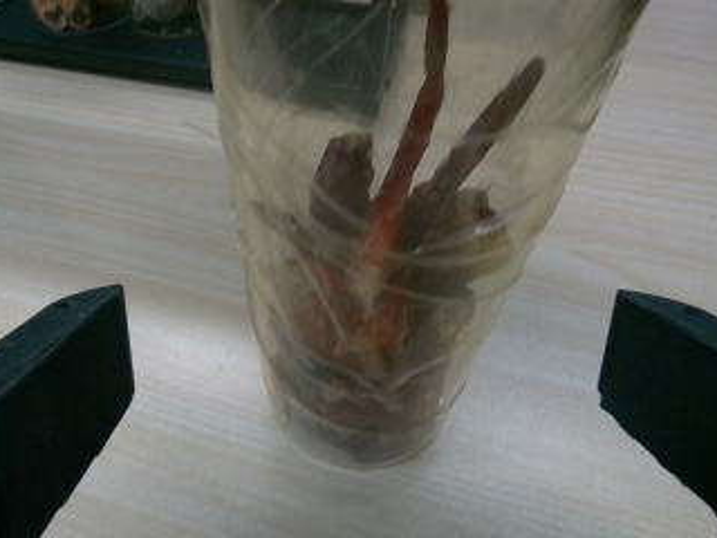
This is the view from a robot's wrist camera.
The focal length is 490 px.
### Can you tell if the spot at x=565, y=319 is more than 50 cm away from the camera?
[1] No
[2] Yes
[1]

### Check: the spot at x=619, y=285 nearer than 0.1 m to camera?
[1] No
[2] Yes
[1]

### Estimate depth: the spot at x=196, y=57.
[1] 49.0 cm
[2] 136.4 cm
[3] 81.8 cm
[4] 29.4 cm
[4]

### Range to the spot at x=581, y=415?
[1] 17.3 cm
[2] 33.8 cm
[1]

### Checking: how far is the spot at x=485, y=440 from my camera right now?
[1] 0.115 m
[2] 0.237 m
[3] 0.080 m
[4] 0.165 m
[4]

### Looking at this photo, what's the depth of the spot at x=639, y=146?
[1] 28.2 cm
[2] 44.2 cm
[1]

